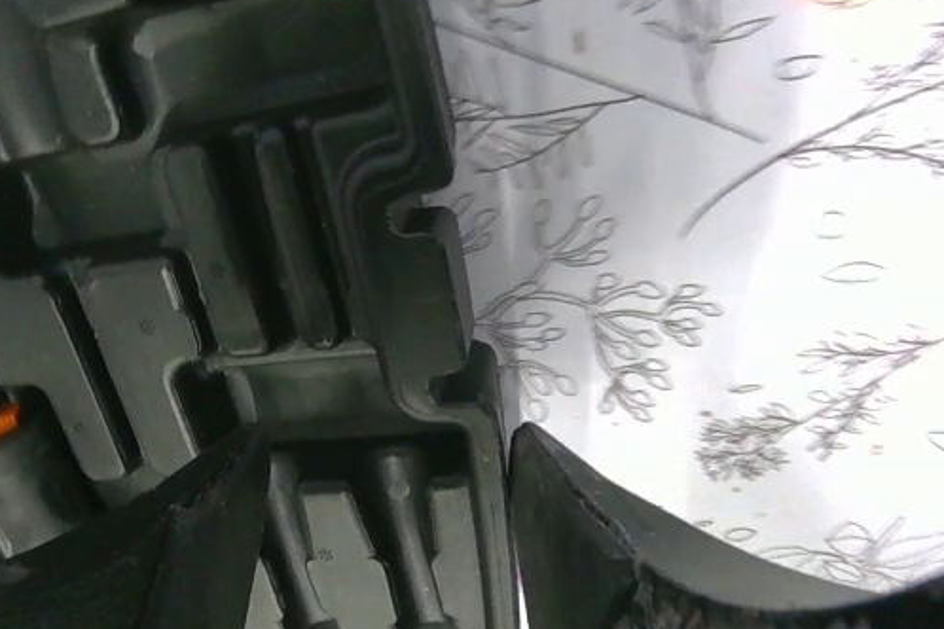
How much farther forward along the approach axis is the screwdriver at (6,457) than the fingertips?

0.6 centimetres along the approach axis.

